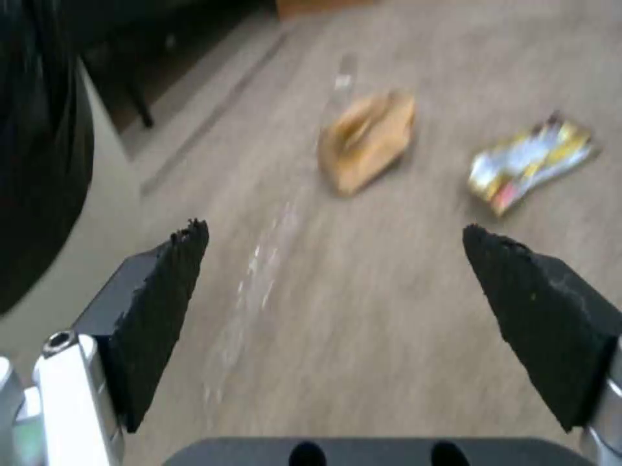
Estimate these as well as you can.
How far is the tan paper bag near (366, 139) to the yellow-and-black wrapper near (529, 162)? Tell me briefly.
Just about 22.3cm.
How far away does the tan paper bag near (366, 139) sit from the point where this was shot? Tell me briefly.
Somewhere near 49.3cm.
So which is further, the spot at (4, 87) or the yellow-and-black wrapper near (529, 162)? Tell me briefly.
The yellow-and-black wrapper near (529, 162), by depth.
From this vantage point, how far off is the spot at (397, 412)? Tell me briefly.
Estimated at 29.2cm.
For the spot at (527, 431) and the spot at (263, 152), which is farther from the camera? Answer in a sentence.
The spot at (263, 152) is the more distant one.
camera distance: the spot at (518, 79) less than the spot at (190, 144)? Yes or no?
yes
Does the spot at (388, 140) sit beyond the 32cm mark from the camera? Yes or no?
yes
